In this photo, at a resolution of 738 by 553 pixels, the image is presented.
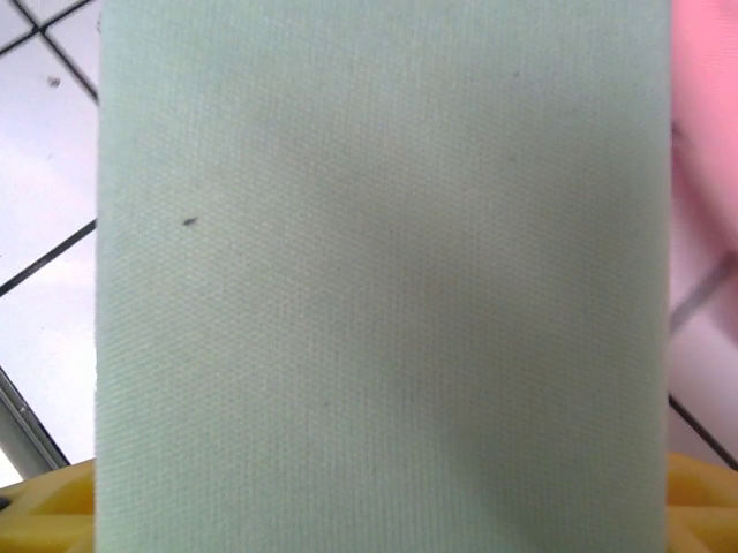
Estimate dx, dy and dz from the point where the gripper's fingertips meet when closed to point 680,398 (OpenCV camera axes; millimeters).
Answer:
(131, 15, 99)

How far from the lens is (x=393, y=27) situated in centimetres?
5.8

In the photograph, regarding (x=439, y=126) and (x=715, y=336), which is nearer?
(x=439, y=126)

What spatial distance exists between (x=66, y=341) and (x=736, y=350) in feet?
0.937

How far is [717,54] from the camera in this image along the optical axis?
7.56 inches

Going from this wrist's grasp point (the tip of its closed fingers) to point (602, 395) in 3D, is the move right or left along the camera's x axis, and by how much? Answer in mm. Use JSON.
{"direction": "right", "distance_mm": 27}

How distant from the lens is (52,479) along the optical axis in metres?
0.069

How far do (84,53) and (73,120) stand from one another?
0.036 metres

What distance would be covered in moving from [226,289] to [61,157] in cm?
19.8

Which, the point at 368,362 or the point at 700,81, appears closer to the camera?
the point at 368,362

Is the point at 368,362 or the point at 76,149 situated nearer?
the point at 368,362

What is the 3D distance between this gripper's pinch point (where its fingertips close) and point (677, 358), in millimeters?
168

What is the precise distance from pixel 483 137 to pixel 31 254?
0.208 meters

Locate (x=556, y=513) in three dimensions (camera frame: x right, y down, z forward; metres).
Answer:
(0.022, 0.028, 0.054)

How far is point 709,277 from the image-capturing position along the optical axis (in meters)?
0.205

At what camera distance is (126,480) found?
0.053m

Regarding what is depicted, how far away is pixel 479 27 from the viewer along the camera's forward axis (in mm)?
59

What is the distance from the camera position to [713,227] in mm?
210

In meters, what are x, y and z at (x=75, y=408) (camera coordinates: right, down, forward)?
(-0.117, 0.051, 0.180)

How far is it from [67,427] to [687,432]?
0.253 metres

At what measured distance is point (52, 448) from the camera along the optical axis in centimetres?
17.5

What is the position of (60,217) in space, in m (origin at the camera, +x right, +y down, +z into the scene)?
(-0.134, -0.028, 0.197)

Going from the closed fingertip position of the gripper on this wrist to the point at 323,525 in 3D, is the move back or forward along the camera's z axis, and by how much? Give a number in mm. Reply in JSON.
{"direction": "back", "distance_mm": 40}

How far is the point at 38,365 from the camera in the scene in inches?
7.18
